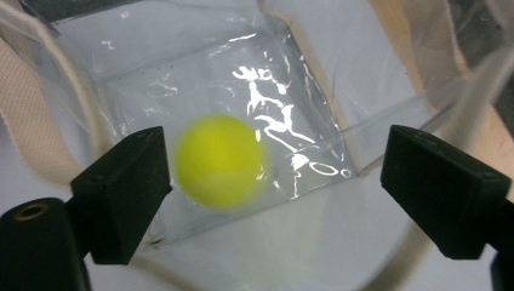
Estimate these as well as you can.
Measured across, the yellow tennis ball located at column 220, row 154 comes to 10 centimetres.
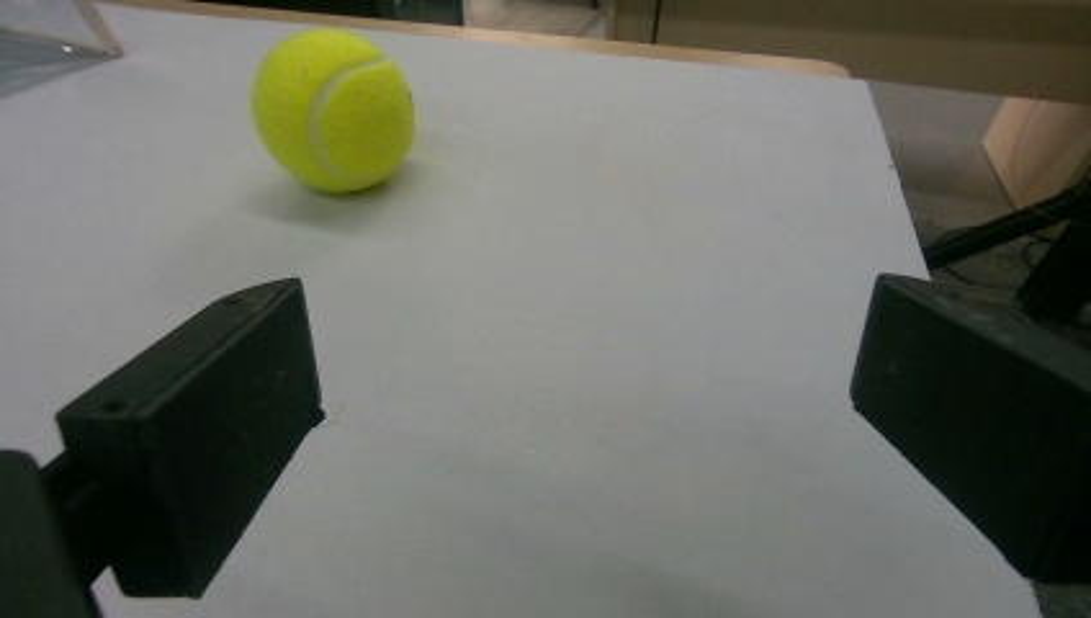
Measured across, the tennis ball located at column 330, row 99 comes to 6 centimetres.
